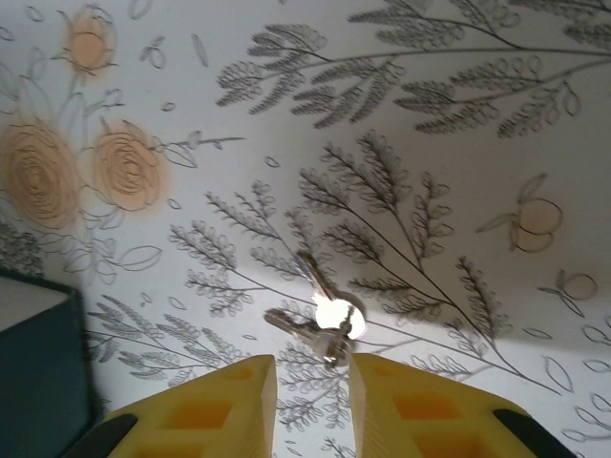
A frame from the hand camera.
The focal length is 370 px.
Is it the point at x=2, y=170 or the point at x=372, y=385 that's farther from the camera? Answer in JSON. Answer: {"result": "point at x=2, y=170"}
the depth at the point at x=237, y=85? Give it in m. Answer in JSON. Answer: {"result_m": 0.101}
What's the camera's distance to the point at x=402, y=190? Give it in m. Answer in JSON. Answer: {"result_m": 0.096}
